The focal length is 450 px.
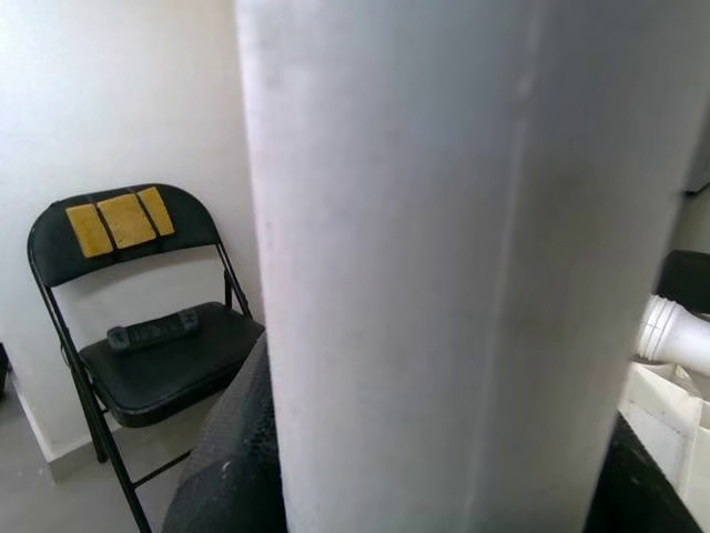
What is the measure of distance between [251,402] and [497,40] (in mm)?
62

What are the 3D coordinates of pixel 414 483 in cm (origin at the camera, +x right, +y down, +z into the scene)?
(0.8, 3.2, 6.6)

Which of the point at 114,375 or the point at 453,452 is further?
the point at 114,375

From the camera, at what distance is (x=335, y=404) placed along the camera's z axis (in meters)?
0.06

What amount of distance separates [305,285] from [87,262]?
41.88 inches

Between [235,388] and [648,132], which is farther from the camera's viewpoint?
[235,388]

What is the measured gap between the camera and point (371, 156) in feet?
0.17

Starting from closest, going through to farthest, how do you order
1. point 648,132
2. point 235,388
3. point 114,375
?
1. point 648,132
2. point 235,388
3. point 114,375

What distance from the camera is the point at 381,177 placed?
5.3cm

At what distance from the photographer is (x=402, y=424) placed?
63 mm

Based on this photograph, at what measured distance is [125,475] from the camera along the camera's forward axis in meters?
0.91

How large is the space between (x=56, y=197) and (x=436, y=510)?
44.06 inches

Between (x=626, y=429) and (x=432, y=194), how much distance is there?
52 millimetres

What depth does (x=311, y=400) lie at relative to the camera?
6.6cm

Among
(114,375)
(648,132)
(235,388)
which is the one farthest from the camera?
(114,375)

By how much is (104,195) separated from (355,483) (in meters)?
1.10

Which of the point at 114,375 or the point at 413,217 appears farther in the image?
the point at 114,375

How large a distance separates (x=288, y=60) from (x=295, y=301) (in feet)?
0.10

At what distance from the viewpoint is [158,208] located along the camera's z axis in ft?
3.44

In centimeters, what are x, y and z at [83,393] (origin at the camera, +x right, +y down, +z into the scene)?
(-55.7, 26.5, 90.5)

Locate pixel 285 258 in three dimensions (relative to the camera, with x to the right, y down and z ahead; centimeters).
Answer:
(-1.0, -0.1, 6.3)

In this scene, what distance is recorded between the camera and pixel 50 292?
92.3 cm

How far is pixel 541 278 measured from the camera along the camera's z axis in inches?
2.15
